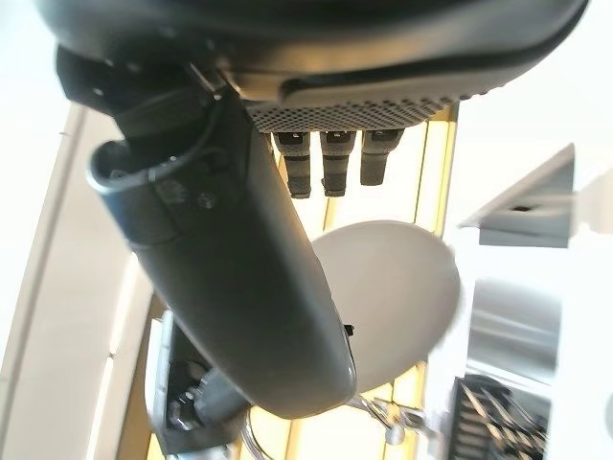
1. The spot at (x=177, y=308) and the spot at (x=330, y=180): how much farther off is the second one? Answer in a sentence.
Behind the spot at (x=177, y=308), at a greater camera distance, sits the spot at (x=330, y=180), by 10.2 cm.
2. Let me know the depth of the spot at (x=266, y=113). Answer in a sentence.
The camera depth at the spot at (x=266, y=113) is 6.7 cm.
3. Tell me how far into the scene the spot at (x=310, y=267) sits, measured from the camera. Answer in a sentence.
The estimated depth of the spot at (x=310, y=267) from the camera is 7.1 cm.
